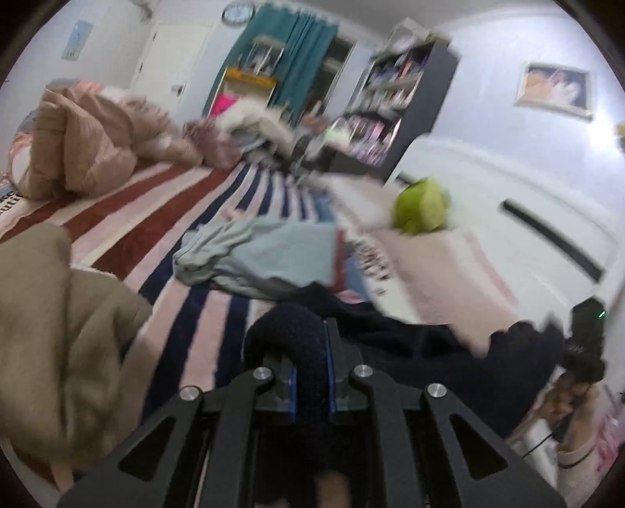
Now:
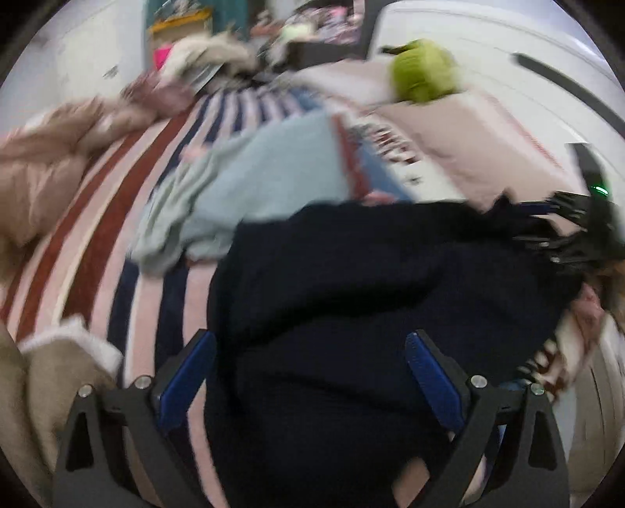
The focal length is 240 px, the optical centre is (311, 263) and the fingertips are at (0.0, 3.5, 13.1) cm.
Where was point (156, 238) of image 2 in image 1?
[200, 258]
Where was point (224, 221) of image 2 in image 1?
[248, 271]
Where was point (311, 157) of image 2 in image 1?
[314, 253]
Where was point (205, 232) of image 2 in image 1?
[233, 272]
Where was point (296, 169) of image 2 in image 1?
[303, 257]
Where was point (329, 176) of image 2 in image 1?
[323, 269]
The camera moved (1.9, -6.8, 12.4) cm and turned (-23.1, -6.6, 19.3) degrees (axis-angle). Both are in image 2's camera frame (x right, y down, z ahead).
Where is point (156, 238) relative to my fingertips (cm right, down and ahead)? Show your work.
Same point in image 1: (200, 258)
Lens distortion: too large to triangulate
Depth ~ 22.4 cm
Right of the camera ~ -17.1 cm
Down from the camera ~ -2.8 cm
Offset = (right, down, depth) - fingertips = (-17.1, -2.8, 22.4) - (0.0, 3.5, 13.1) = (-17.1, -6.3, 9.3) cm
Between the fingers? no
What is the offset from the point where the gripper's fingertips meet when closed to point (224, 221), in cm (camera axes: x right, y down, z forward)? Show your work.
Same point in image 1: (248, 271)
Lens distortion: too large to triangulate
Depth ~ 24.4 cm
Right of the camera ~ -9.3 cm
Down from the camera ~ -4.5 cm
Offset = (right, down, depth) - fingertips = (-9.3, -4.5, 24.4) - (0.0, 3.5, 13.1) = (-9.3, -8.0, 11.3) cm
Between the fingers? no
